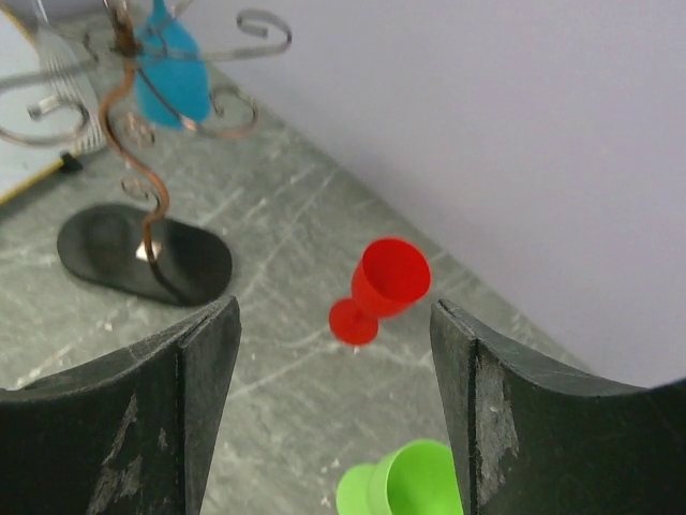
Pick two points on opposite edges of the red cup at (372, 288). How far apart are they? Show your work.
Actual size ≈ 6.7 cm
Endpoints: (355, 271), (397, 313)
Size in pixels = √((397 - 355)² + (313 - 271)²) = 59 px
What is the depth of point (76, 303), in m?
0.511
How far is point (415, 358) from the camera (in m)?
0.609
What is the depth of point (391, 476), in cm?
41.9
